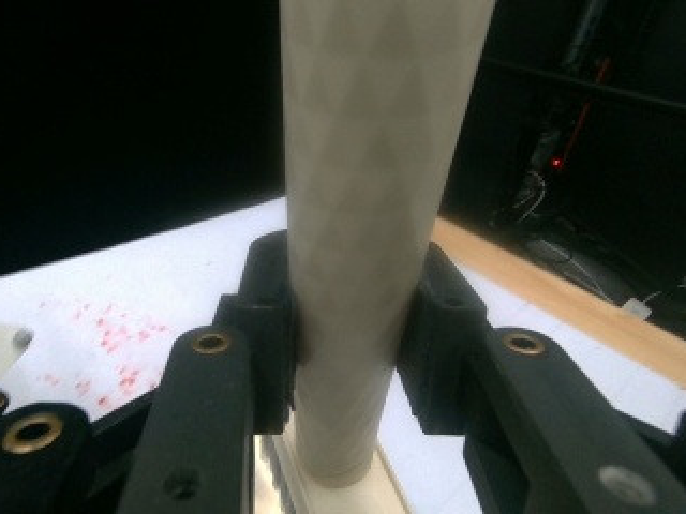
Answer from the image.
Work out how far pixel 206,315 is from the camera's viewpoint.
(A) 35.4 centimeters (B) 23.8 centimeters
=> A
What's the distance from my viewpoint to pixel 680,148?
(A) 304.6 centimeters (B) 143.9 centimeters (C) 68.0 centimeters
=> B
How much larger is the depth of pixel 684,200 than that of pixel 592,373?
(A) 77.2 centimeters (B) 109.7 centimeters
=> B
